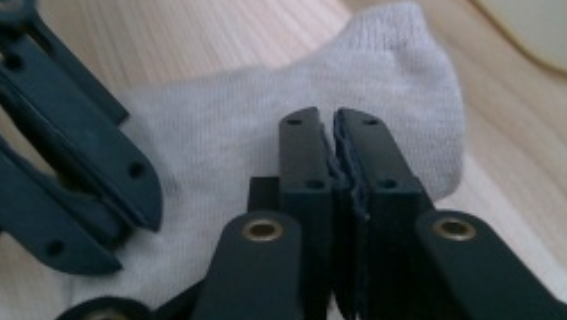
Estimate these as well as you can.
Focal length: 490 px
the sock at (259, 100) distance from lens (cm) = 9.9
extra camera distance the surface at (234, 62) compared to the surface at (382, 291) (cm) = 7.6
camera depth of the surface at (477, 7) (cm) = 16.7
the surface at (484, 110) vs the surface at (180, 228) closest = surface at (180, 228)
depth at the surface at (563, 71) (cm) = 16.0
